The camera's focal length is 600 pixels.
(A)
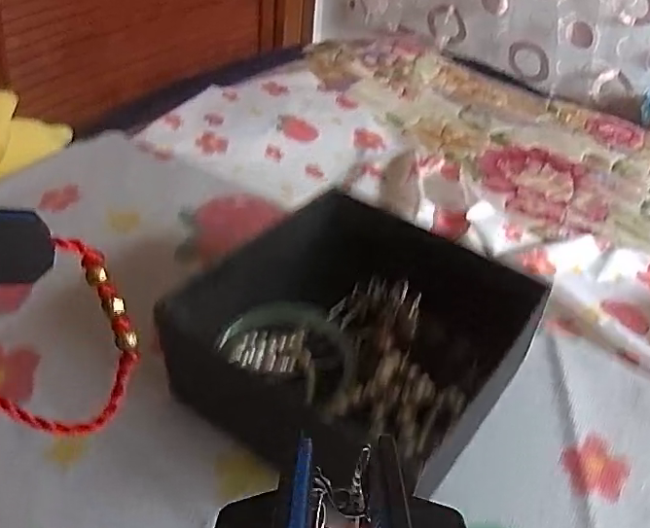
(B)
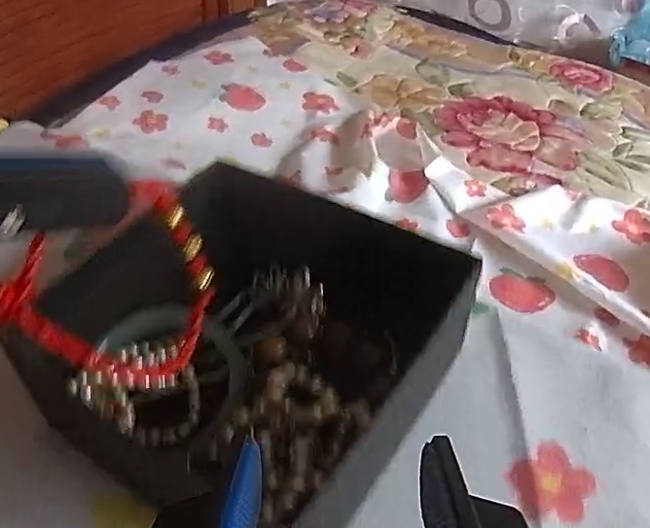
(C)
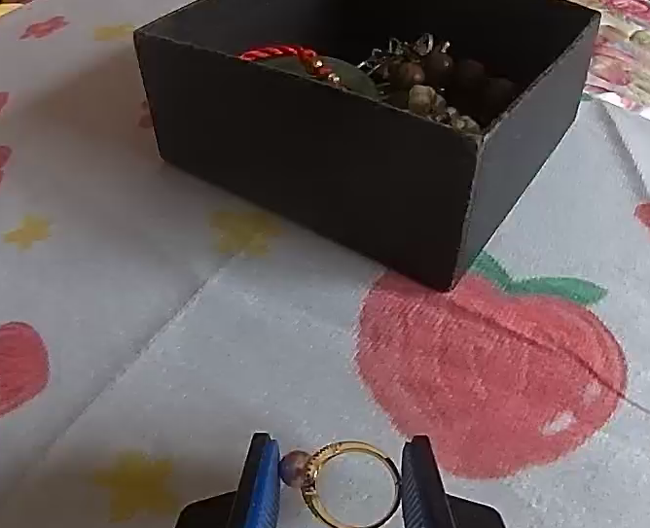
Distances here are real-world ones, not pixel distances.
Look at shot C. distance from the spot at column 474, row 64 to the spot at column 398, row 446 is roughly 0.147 m
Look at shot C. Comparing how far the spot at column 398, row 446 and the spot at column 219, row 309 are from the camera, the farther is the spot at column 219, row 309.
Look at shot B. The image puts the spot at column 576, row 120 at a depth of 1.028 m.
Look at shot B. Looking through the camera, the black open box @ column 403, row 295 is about 0.231 m away.
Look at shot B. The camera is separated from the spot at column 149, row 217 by 0.234 m.
